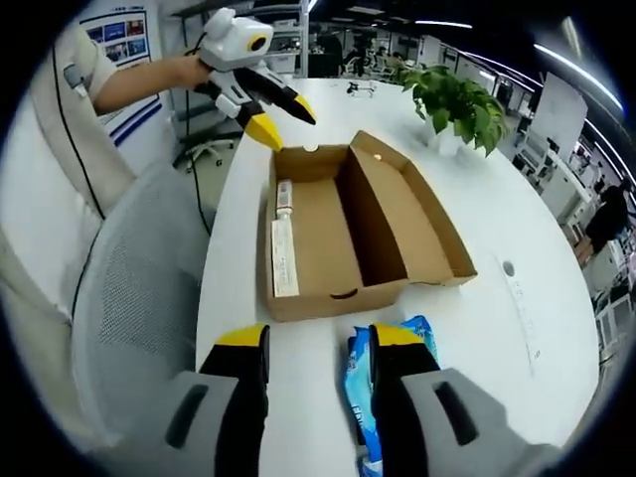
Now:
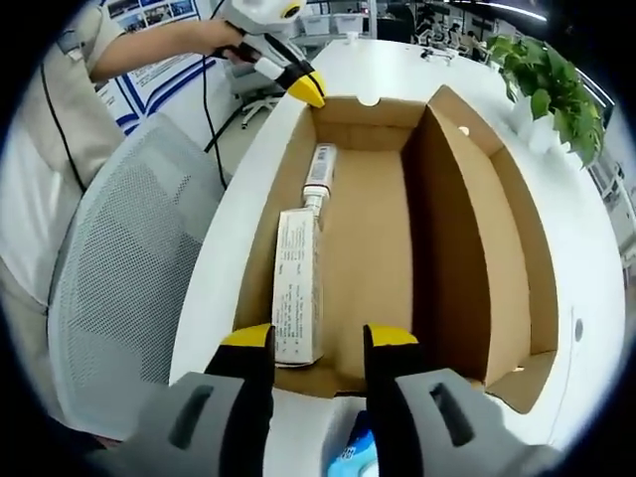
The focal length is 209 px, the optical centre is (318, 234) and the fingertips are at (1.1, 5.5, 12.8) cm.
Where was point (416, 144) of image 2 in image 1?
[345, 173]
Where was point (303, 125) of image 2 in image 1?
[271, 167]
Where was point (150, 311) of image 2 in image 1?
[164, 321]
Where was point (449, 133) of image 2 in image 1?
[366, 164]
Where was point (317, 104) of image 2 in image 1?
[277, 150]
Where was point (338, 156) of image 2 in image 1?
[293, 188]
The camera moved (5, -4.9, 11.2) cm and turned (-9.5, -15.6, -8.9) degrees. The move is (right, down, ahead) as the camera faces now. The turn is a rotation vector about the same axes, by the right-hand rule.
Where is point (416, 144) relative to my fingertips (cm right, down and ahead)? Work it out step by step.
In image 1: (345, 173)
Lens distortion: too large to triangulate
Depth by eye ≈ 24.0 cm
Right of the camera ≈ 13.2 cm
Down from the camera ≈ -12.1 cm
Offset = (right, down, depth) - fingertips = (13.2, -12.1, 24.0) - (1.1, 5.5, 12.8) = (12.1, -17.6, 11.2) cm
Would the fingertips close on that exact spot? no
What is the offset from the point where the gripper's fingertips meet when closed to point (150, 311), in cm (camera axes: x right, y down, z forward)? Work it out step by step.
In image 1: (164, 321)
Lens distortion: too large to triangulate
Depth by eye ≈ 19.1 cm
Right of the camera ≈ -21.6 cm
Down from the camera ≈ 9.9 cm
Offset = (right, down, depth) - fingertips = (-21.6, 9.9, 19.1) - (1.1, 5.5, 12.8) = (-22.7, 4.4, 6.3) cm
Would the fingertips close on that exact spot? no
